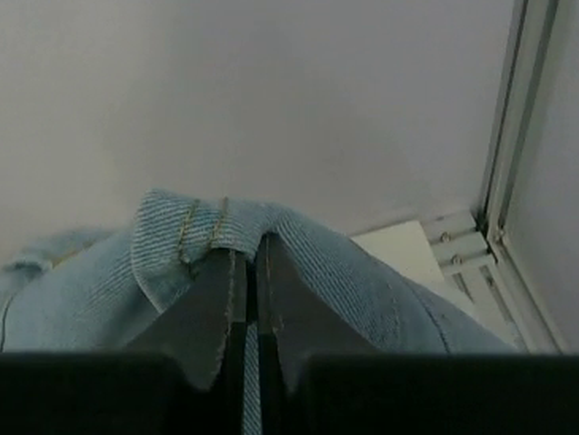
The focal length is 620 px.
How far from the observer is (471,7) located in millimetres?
482

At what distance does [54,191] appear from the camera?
0.533 metres

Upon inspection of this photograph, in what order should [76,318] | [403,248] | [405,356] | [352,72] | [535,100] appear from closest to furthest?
[405,356]
[76,318]
[352,72]
[535,100]
[403,248]

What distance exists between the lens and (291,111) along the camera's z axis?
52.6cm

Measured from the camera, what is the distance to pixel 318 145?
1.876ft

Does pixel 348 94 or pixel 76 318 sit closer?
pixel 76 318

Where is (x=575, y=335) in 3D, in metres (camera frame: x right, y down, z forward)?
(0.277, 0.114, 0.626)

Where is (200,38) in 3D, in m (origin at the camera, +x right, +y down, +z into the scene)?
(-0.065, -0.130, 0.440)

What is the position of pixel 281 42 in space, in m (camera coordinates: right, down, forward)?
(-0.006, -0.133, 0.462)

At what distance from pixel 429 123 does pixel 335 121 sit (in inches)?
3.83

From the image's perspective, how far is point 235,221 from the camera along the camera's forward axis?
13.3 centimetres

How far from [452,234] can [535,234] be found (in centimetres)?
10.2

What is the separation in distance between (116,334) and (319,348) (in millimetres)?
83

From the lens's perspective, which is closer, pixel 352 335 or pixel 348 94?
pixel 352 335

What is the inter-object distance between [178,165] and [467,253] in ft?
1.169

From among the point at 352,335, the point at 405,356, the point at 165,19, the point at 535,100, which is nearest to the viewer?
the point at 405,356

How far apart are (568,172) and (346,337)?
0.510 m

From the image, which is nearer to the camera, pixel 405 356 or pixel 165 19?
pixel 405 356

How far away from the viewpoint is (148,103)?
47.8 cm

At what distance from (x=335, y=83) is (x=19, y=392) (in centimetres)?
49.7

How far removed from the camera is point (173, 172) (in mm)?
553

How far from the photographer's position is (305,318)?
9.4 cm

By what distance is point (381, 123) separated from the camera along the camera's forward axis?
0.568 metres
